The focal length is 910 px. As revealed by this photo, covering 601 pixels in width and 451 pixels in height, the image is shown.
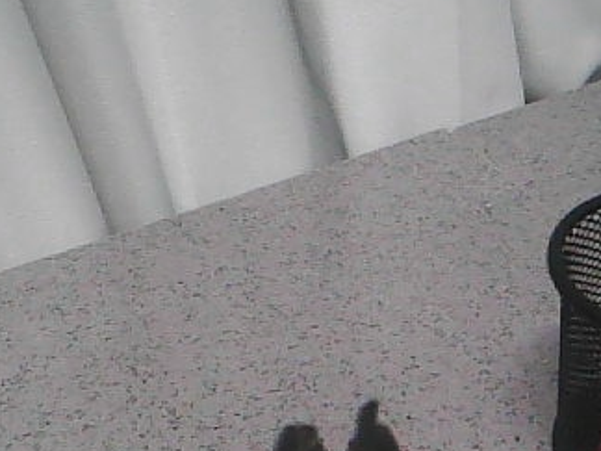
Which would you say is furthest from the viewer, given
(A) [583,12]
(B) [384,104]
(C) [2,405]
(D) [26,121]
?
(A) [583,12]

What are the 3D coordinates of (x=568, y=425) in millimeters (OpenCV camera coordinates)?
(100, 75, 338)

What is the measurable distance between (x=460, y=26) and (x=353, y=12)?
0.236 ft

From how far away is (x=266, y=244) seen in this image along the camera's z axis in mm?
504

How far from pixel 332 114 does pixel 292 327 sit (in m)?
0.17

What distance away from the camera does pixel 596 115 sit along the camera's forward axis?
22.51 inches

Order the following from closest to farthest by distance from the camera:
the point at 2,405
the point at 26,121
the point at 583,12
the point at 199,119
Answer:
the point at 2,405
the point at 26,121
the point at 199,119
the point at 583,12

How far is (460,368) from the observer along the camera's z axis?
1.331 feet

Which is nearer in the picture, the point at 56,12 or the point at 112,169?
the point at 56,12

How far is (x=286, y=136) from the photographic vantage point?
21.57 inches

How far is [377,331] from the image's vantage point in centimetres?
43.3

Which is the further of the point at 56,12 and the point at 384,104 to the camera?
the point at 384,104

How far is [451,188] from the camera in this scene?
1.728 feet

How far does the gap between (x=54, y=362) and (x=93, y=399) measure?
37mm

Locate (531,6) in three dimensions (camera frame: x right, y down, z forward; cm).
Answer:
(15.4, -14.5, 60.5)

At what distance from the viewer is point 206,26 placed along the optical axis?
1.598 ft

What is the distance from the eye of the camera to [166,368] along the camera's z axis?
43.0cm

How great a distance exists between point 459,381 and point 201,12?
0.761 ft

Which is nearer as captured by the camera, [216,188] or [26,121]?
[26,121]

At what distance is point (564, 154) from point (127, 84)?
256mm

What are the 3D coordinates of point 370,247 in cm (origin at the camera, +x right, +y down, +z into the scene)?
(3.7, 1.2, 48.9)

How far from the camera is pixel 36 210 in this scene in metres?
0.50

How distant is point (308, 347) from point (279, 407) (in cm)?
3.9
